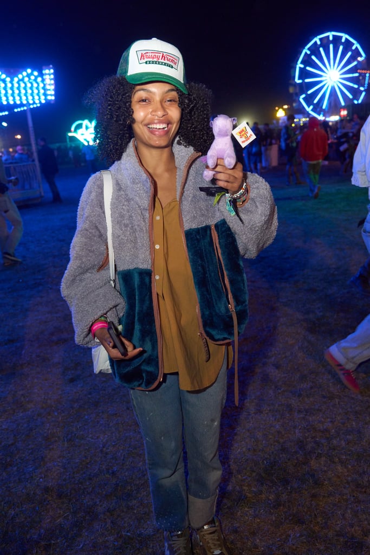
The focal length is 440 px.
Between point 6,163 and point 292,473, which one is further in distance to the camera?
point 6,163

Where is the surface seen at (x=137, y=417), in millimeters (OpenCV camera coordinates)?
(-199, 588, 1863)

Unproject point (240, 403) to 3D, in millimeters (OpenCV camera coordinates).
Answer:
(406, 916, 3217)

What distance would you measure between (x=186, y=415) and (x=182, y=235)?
0.78 metres

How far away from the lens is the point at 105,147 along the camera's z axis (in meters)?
1.82

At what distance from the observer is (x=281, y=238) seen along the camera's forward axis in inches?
307

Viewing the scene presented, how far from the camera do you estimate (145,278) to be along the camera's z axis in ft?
5.48

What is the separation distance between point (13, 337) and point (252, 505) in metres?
3.22

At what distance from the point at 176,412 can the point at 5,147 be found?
50671mm

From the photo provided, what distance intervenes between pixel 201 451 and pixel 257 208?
1.04 m

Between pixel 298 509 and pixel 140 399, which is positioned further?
pixel 298 509

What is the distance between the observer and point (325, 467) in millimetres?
2533

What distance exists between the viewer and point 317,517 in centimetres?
220

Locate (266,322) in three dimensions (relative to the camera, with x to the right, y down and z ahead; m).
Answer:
(0.83, 0.45, 4.48)

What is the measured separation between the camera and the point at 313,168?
36.2ft

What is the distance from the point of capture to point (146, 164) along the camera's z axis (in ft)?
5.76

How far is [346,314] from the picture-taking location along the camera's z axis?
4.52m

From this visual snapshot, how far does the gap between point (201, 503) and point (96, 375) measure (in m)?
1.99

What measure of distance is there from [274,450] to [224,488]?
0.42 m

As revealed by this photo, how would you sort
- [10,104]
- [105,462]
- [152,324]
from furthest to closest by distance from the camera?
[10,104]
[105,462]
[152,324]

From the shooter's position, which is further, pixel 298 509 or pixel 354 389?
pixel 354 389

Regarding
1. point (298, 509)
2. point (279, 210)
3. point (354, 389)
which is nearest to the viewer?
point (298, 509)

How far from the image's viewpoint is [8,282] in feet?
21.7
